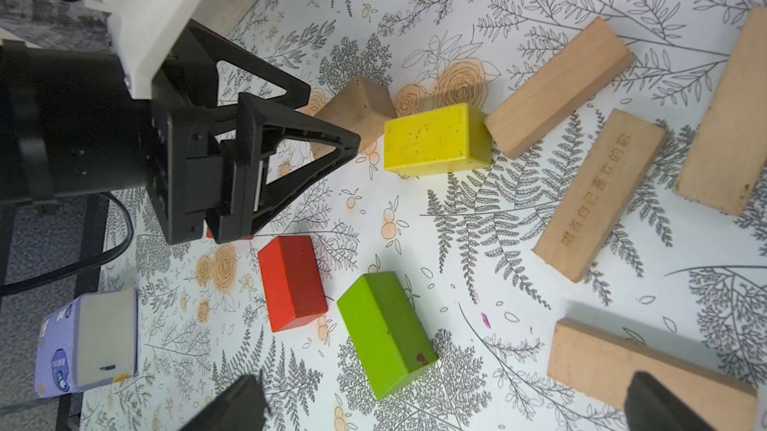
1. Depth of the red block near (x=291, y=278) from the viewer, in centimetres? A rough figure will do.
approximately 27 cm
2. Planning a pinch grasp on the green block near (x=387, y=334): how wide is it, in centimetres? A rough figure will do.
approximately 4 cm
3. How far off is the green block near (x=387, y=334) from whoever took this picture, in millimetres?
approximately 215 mm
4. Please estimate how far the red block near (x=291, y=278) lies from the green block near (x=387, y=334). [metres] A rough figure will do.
approximately 0.10 m
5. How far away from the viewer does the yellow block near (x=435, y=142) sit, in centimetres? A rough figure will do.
approximately 21 cm
